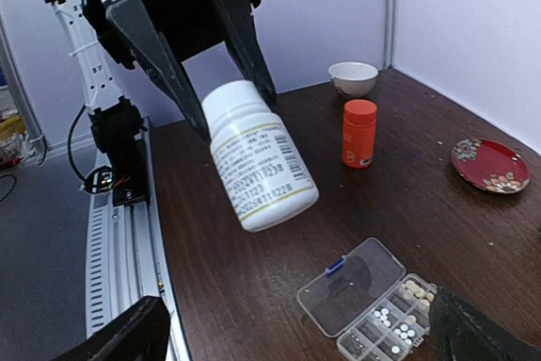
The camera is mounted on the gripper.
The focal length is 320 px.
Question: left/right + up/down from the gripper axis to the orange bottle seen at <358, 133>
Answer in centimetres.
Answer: 9.7 cm right, 9.4 cm down

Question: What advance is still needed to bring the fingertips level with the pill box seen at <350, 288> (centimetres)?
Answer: 19.4 cm

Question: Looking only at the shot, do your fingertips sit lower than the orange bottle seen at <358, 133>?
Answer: yes

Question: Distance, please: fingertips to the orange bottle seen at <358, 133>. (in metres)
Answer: 0.425 m

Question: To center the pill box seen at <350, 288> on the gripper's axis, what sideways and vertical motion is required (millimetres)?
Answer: 65 mm right, 211 mm down

